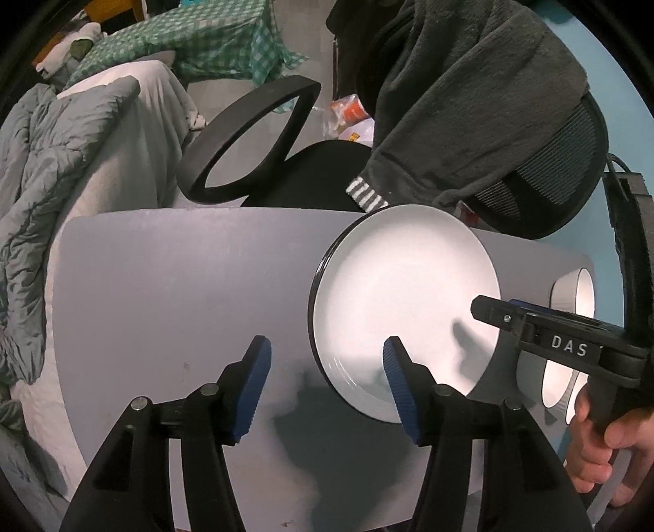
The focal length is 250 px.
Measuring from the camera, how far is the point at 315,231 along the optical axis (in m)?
0.21

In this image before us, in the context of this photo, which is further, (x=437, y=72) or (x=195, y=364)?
(x=437, y=72)

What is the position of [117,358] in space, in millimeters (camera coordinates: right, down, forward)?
(-195, 77, 165)

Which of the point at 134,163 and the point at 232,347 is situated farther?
the point at 134,163

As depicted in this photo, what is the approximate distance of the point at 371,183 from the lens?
0.45 metres

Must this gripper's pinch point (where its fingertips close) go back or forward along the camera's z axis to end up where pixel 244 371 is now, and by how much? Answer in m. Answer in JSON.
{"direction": "back", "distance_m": 0.043}

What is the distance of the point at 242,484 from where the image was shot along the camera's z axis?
6.83 inches

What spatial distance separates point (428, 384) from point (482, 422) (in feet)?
0.09

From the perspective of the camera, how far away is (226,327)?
0.626 feet

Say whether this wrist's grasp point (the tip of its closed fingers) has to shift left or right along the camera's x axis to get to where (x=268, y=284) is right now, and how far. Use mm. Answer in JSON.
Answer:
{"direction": "left", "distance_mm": 47}

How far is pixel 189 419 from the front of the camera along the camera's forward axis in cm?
5.9

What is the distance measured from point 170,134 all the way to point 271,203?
2.148 feet

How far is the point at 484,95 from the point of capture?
0.793ft

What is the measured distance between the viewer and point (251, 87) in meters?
0.92

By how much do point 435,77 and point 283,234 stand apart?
33.8 cm

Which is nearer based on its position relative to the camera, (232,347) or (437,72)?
(232,347)

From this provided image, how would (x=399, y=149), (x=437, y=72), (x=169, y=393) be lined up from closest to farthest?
(x=169, y=393)
(x=437, y=72)
(x=399, y=149)

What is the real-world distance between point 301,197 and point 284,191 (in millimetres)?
34

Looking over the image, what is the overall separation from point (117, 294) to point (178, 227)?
0.09 meters

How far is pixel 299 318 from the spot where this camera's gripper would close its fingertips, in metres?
0.07

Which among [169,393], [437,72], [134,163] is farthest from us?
[134,163]

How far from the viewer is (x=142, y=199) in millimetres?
593

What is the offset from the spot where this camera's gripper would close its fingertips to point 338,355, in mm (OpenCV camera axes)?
(10, 25, 54)

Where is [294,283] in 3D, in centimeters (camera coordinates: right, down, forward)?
(-2.6, 0.6, 20.5)

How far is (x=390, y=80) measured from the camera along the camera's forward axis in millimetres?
296

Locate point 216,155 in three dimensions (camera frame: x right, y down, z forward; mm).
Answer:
(-137, -151, 268)

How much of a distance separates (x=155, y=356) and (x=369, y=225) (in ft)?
0.69
